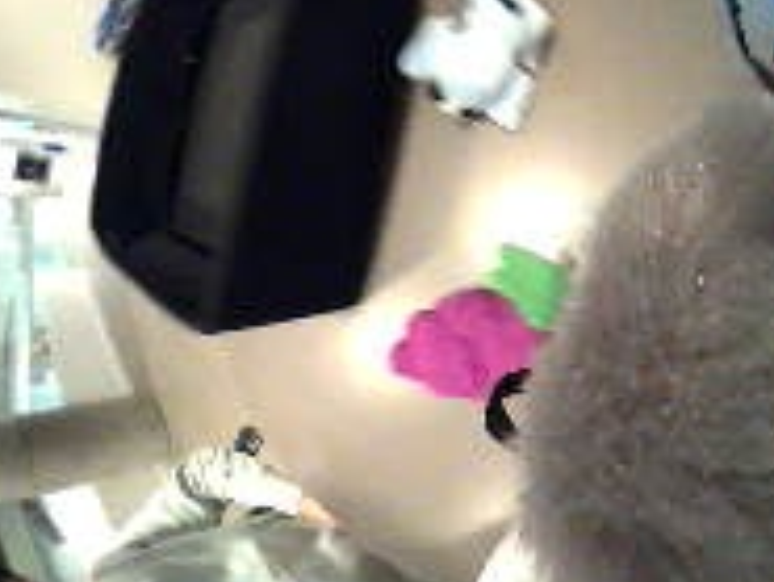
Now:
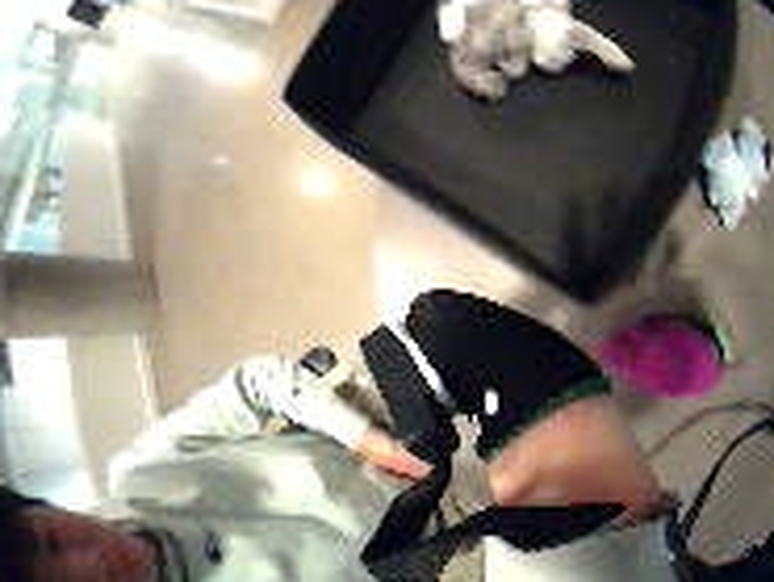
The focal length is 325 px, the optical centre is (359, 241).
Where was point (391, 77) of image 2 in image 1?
[193, 159]
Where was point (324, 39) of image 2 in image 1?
[114, 157]
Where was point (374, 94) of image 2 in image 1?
[187, 179]
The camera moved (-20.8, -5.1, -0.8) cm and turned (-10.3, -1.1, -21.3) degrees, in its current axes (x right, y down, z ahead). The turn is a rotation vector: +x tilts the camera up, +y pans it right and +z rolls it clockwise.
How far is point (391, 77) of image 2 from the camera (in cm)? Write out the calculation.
Same point in image 1: (193, 159)
Lens distortion: too large to triangulate
Depth ≈ 41.9 cm
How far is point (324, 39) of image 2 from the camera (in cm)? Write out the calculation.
Same point in image 1: (114, 157)
Lens distortion: too large to triangulate
Depth ≈ 34.0 cm
